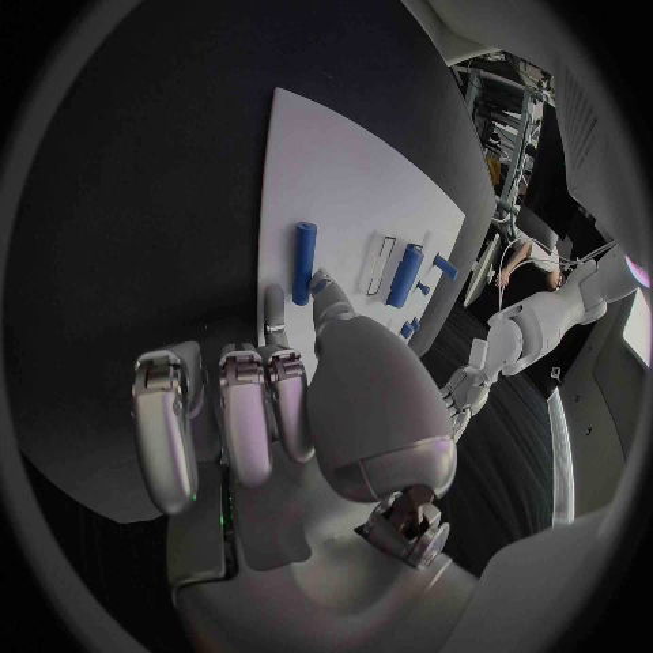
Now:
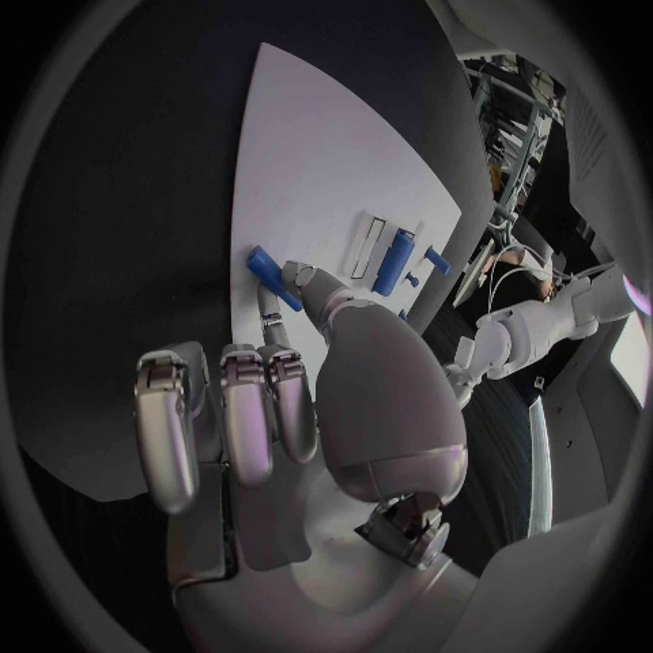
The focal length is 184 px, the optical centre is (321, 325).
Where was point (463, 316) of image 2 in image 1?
[476, 316]
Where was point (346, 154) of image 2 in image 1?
[356, 181]
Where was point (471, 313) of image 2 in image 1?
[484, 313]
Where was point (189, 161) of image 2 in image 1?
[217, 201]
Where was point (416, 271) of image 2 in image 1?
[426, 279]
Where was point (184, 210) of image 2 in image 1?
[214, 246]
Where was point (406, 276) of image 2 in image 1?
[416, 286]
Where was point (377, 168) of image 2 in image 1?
[384, 189]
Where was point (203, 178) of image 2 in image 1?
[231, 216]
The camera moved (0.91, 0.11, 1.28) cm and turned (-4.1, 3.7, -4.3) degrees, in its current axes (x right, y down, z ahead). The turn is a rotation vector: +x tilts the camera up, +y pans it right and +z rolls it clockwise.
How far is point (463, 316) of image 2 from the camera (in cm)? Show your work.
Match in image 1: (476, 316)
Lens distortion: too large to triangulate
Depth by eye ≈ 185.8 cm
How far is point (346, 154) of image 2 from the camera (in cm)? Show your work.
Match in image 1: (356, 181)
Lens distortion: too large to triangulate
Depth by eye ≈ 11.6 cm
